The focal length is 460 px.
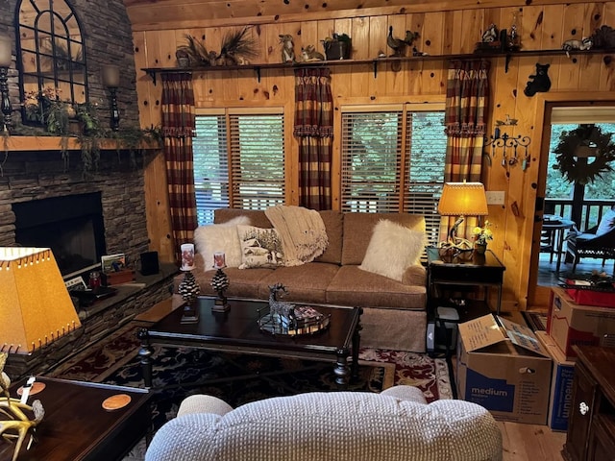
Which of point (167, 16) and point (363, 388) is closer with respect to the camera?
point (363, 388)

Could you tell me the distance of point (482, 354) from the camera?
2539 mm

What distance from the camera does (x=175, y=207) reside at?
4805 millimetres

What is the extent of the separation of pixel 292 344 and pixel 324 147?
2415 millimetres

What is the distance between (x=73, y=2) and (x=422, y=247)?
3.61m

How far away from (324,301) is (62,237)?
242cm

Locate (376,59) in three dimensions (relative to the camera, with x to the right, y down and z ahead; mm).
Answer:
(614, -1533, 4094)

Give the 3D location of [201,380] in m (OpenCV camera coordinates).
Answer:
(-0.68, 0.97, 2.96)

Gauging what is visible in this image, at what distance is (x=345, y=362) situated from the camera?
240cm

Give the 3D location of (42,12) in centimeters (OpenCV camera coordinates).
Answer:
(-210, -173, 363)

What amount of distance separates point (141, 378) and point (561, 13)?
14.2ft

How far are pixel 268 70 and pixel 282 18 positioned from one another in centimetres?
49

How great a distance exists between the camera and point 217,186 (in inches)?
189

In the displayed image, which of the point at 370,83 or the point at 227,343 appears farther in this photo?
the point at 370,83

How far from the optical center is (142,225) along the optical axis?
5.00 meters

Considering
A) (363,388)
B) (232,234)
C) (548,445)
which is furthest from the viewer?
(232,234)

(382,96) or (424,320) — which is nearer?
(424,320)

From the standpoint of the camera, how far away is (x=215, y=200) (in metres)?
4.84

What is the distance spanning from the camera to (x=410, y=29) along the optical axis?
4098 mm

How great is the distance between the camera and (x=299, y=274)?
374 centimetres

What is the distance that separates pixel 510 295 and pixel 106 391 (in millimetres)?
3667

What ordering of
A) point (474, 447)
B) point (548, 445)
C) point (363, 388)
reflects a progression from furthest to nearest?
point (363, 388) > point (548, 445) > point (474, 447)

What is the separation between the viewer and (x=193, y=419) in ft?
3.31
